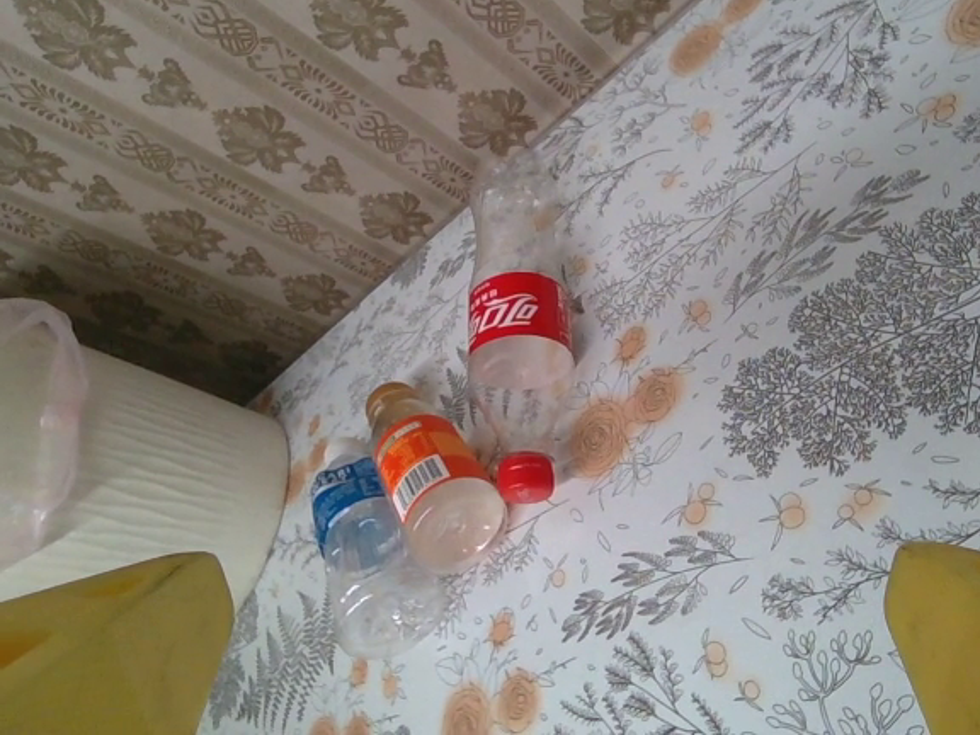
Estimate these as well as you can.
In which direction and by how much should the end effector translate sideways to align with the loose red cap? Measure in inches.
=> left: 0.5 in
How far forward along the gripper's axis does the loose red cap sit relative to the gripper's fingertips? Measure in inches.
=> 8.2 in
